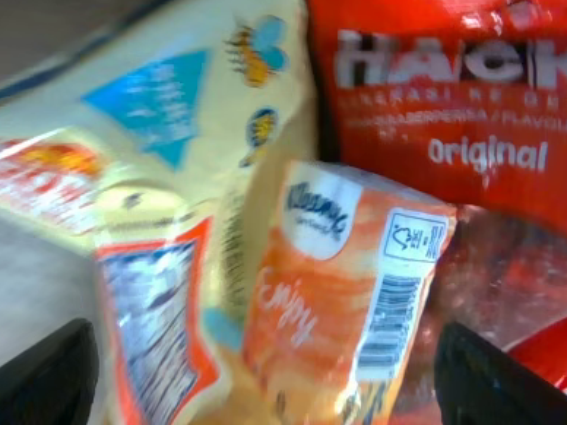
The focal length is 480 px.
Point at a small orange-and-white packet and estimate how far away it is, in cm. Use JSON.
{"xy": [363, 231], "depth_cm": 12.5}
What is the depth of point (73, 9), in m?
0.179
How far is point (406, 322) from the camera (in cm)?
12.5
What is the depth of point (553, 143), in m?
0.127
